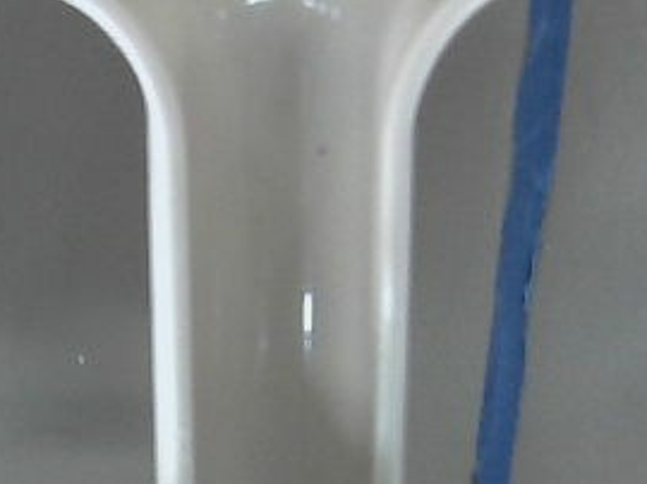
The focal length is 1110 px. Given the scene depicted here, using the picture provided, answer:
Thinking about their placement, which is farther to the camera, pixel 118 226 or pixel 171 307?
pixel 118 226

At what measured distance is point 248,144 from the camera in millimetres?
140

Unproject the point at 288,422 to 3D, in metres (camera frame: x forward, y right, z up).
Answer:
(0.142, -0.004, -0.023)

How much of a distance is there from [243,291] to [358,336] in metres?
0.016

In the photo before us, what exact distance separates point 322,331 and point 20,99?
0.473ft

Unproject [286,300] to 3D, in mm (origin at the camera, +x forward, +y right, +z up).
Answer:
(142, -5, -7)

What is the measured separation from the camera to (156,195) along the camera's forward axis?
5.43 inches

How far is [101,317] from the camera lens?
26.8 cm

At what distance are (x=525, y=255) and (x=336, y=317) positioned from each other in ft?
0.481

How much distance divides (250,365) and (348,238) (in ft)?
0.067

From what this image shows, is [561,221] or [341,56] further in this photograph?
[561,221]

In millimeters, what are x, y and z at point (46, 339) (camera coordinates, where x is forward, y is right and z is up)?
(267, -68, -24)

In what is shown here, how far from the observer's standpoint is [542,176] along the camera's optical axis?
0.276 metres

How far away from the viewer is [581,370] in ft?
0.942

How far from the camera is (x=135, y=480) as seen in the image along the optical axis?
27.5cm

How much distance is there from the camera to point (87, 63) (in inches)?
10.24

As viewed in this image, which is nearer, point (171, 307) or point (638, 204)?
point (171, 307)

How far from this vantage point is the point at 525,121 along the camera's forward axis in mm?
272

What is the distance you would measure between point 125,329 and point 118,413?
0.071 feet

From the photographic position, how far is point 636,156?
284 mm

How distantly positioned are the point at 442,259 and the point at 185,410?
0.483 ft
